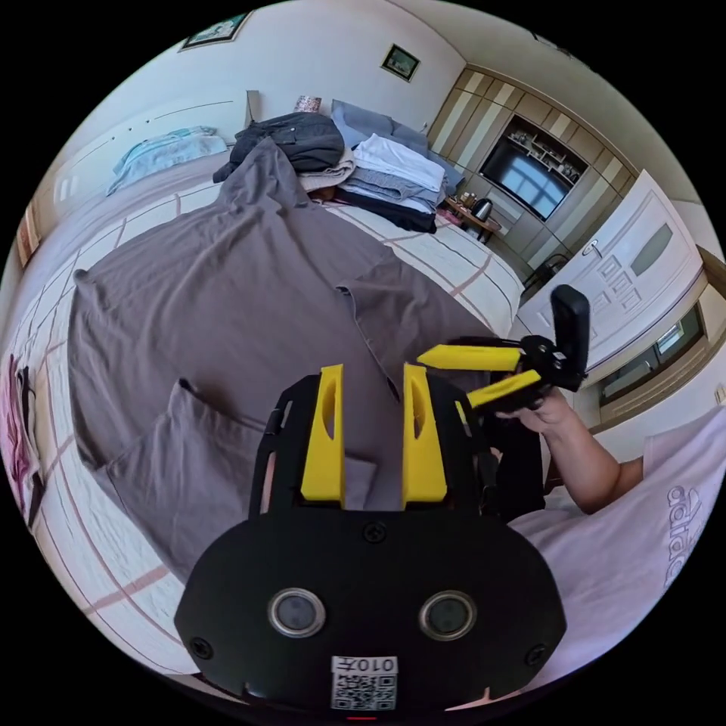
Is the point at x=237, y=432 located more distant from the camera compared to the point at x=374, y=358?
No.
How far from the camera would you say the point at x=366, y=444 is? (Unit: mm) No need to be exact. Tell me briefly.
Around 226 millimeters.
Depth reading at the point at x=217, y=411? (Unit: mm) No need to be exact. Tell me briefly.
It's roughly 185 millimeters from the lens.
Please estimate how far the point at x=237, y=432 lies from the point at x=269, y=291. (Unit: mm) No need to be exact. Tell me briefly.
~206 millimeters
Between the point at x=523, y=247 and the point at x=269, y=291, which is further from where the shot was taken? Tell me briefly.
The point at x=523, y=247, I'd say.
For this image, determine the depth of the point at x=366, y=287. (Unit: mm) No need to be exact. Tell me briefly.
Maybe 320 millimeters.
